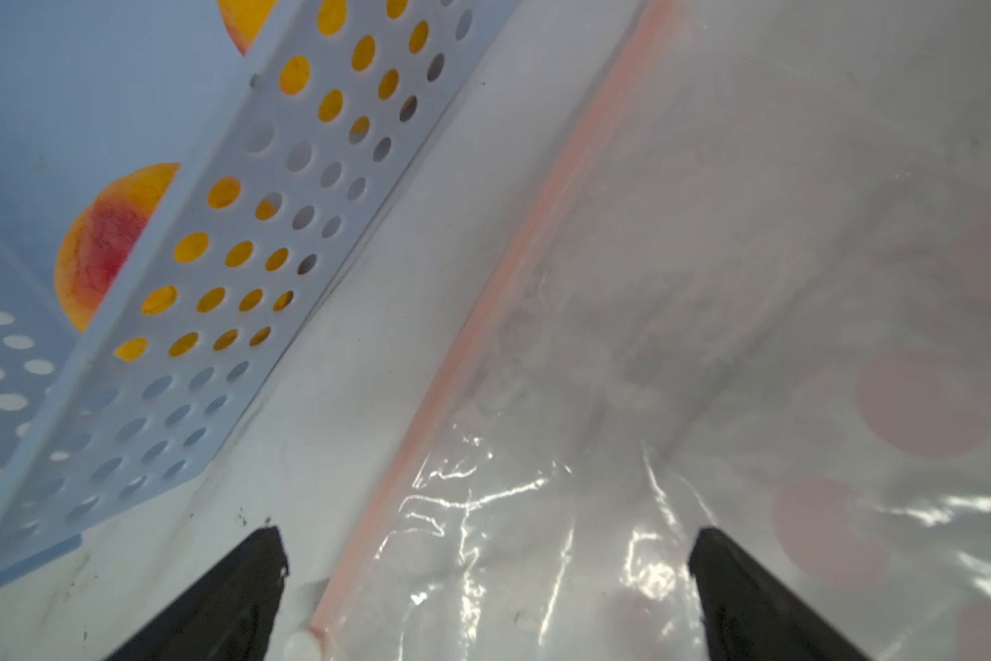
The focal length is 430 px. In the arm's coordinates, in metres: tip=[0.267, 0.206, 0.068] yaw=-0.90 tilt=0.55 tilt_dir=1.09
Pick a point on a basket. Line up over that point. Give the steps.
Basket: at (38, 432)
Where the gripper would land: (523, 477)
Gap right in the picture ≈ -0.093 m
Gap up in the picture ≈ 0.025 m
Picture right, in the arm's axes = (cos(yaw), sin(yaw)) = (cos(-0.90), sin(-0.90)) = (0.622, -0.783)
Picture up, in the arm's axes = (-sin(yaw), cos(yaw)) = (0.783, 0.622)
Move = gap right · picture right + gap up · picture up = -0.093 · (0.622, -0.783) + 0.025 · (0.783, 0.622) = (-0.038, 0.088) m
New position = tip + move = (0.267, 0.206) + (-0.038, 0.088) = (0.229, 0.294) m
Length of the move = √((-0.038)² + 0.088²) = 0.096 m
Lined up to begin with (within 0.02 m)? 0.096 ≥ 0.02, so no
